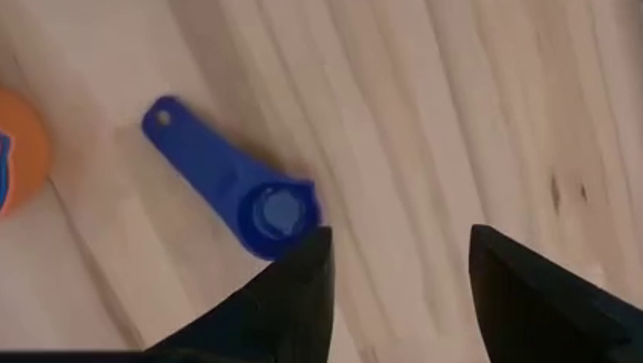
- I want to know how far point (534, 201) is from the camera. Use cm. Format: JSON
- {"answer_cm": 32.8}
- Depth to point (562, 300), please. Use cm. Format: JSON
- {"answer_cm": 7.0}
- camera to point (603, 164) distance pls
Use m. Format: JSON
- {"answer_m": 0.321}
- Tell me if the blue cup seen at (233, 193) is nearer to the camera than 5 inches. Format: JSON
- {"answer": false}
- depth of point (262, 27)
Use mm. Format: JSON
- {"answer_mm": 296}
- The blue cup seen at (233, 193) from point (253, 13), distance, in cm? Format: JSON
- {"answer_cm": 10.7}
